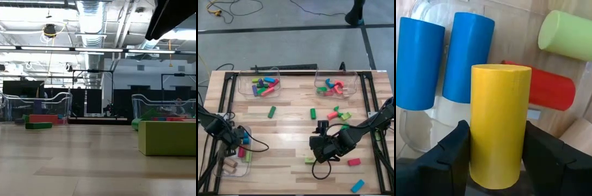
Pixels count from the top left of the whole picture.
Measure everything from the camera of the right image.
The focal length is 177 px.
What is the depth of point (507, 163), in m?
0.090
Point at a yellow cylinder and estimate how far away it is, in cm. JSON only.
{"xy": [499, 125], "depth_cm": 8.3}
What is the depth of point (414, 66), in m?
0.118
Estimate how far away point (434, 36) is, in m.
0.117
